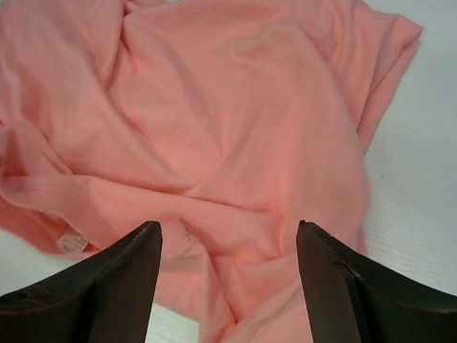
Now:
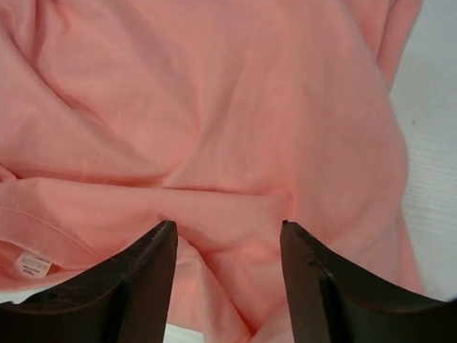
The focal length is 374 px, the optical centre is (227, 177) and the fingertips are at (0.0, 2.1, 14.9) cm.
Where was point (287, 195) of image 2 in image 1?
[280, 216]
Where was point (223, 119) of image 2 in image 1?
[240, 153]
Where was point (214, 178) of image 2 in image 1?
[226, 195]
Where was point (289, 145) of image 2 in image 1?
[286, 179]
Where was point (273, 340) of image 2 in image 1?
[254, 328]
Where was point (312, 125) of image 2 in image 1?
[305, 166]
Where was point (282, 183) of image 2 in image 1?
[277, 206]
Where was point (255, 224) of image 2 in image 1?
[253, 234]
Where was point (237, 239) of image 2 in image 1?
[237, 243]
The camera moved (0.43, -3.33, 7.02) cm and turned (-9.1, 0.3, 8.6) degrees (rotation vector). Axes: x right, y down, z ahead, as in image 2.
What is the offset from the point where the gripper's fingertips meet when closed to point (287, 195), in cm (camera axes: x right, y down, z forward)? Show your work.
Match in image 1: (280, 216)
Lens distortion: small
With the camera's turn undone = (280, 216) rotated by (9.1, -0.3, -8.6) degrees = (279, 148)
Shift in y = 148 − 195 = -47 px
Pixels from centre = 148 − 177 = -29 px
Depth = (focal length × move down − pixels from centre × move ahead) ÷ shift = (374 × (-3.33) − (-29) × 7.02) ÷ (-47) = (-1245.42 − (-203.58)) ÷ (-47) = -1041.84 ÷ (-47) = 22.2 cm
Right of the camera = (x − centre x) × depth ÷ focal length = (287 − 227) × 22.2 ÷ 374 = 3.6 cm
Down from the camera = (y − centre y) × depth ÷ focal length = (195 − 177) × 22.2 ÷ 374 = 1.1 cm
From the fingertips = (right, down, depth) − fingertips = (3.6, 1.1, 22.2) − (0.0, 2.1, 14.9) = (3.6, -1.0, 7.3) cm
Would the fingertips close on that exact spot? no
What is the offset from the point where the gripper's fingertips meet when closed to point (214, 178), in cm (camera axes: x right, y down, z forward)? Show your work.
Match in image 1: (226, 195)
Lens distortion: small
With the camera's turn undone = (226, 195) rotated by (9.1, -0.3, -8.6) degrees = (222, 136)
Shift in y = 136 − 178 = -42 px
Pixels from centre = 136 − 177 = -41 px
Depth = (focal length × move down − pixels from centre × move ahead) ÷ shift = (374 × (-3.33) − (-41) × 7.02) ÷ (-42) = (-1245.42 − (-287.82)) ÷ (-42) = -957.6 ÷ (-42) = 22.8 cm
Right of the camera = (x − centre x) × depth ÷ focal length = (214 − 227) × 22.8 ÷ 374 = -0.8 cm
Down from the camera = (y − centre y) × depth ÷ focal length = (178 − 177) × 22.8 ÷ 374 = 0.1 cm
From the fingertips = (right, down, depth) − fingertips = (-0.8, 0.1, 22.8) − (0.0, 2.1, 14.9) = (-0.8, -2.0, 7.9) cm
Would the fingertips close on that exact spot? no
